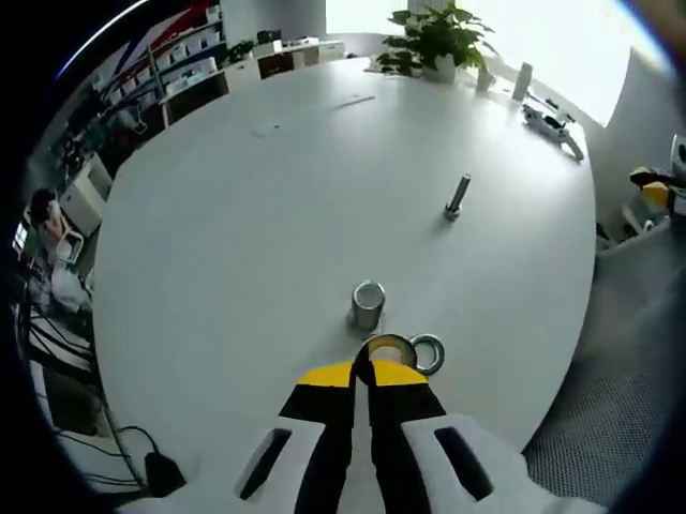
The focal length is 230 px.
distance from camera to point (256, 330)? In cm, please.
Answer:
Approximately 17.9 cm.
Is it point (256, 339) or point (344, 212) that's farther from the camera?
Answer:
Point (344, 212).
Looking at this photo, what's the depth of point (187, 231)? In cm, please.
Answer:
Approximately 23.7 cm.
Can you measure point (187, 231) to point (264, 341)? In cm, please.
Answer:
Approximately 19.3 cm.
